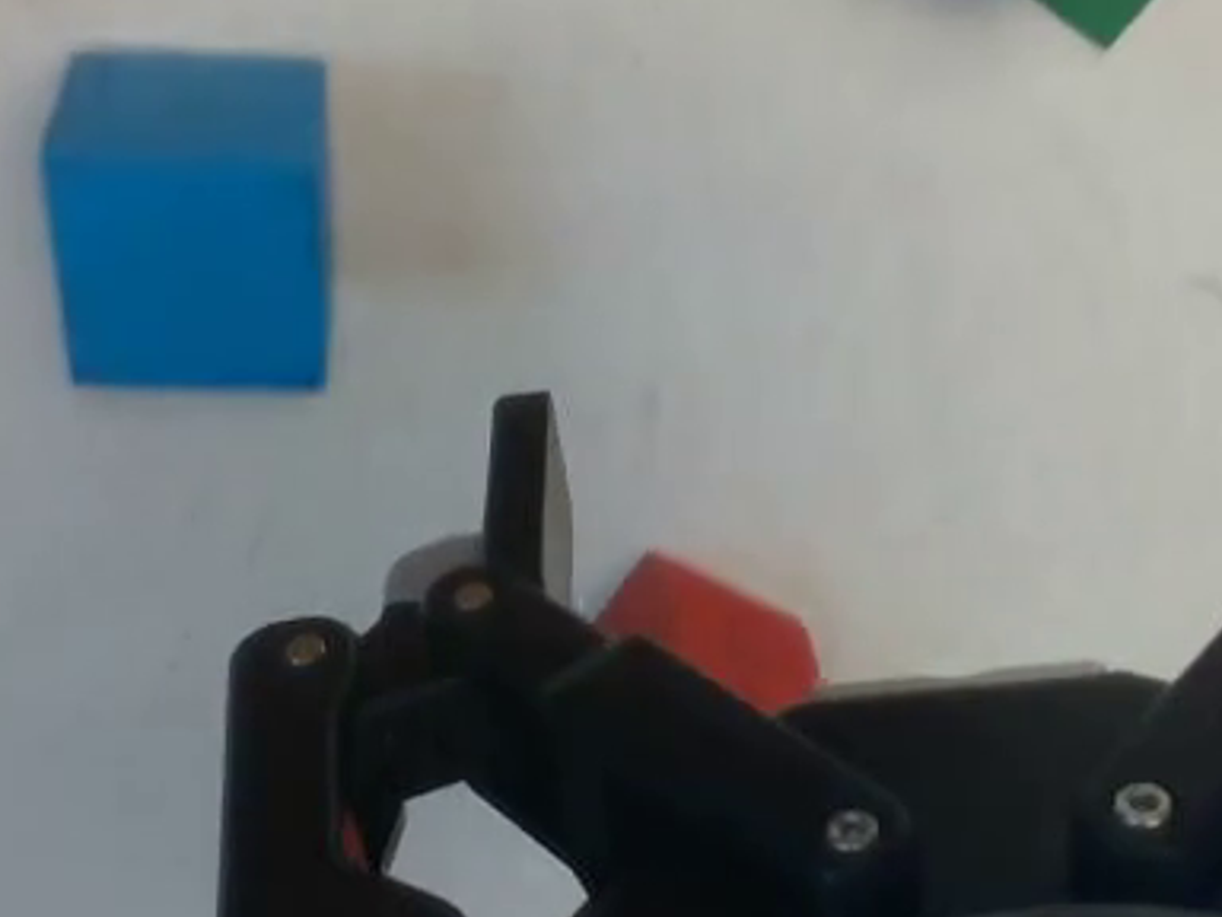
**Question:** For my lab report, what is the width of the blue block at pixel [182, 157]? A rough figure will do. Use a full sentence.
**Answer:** The true width of the blue block at pixel [182, 157] is 5 cm.

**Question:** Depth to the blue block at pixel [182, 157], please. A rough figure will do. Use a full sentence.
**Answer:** The camera depth at the blue block at pixel [182, 157] is 35 cm.

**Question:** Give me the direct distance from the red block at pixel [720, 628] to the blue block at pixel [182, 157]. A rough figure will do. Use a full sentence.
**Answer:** The real-world distance between the red block at pixel [720, 628] and the blue block at pixel [182, 157] is approximately 18 cm.

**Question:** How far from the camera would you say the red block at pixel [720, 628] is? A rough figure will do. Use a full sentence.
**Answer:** From where the picture was taken, the red block at pixel [720, 628] is about 48 cm away.

